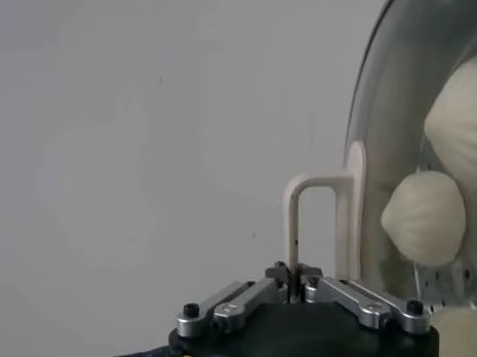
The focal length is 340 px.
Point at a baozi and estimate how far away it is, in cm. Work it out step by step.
Position in the image: (423, 216)
Endpoints: (390, 198), (462, 234)
Size in pixels = sqrt((462 - 390)^2 + (234 - 198)^2) = 80 px
Real size: about 5.7 cm
Depth = focal length * real size / size in pixels = 340 * 5.7 / 80 = 24.2 cm
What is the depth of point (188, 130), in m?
0.488
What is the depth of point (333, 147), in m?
0.492
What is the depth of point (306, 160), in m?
0.496
